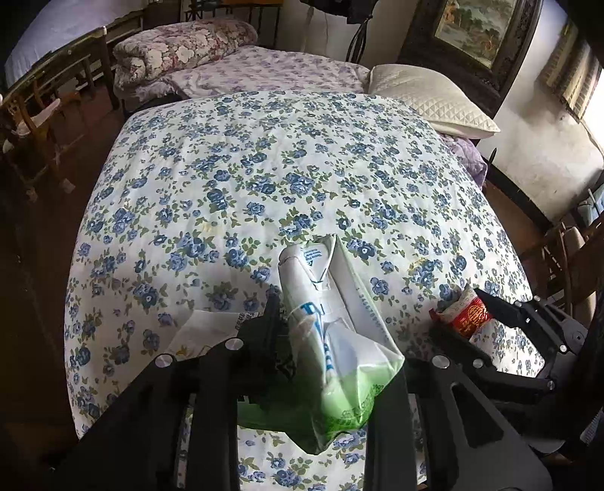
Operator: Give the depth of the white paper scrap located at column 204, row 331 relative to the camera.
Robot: 12.2 cm
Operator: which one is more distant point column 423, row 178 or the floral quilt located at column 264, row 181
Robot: point column 423, row 178
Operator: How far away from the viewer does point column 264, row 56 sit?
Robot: 94.2 cm
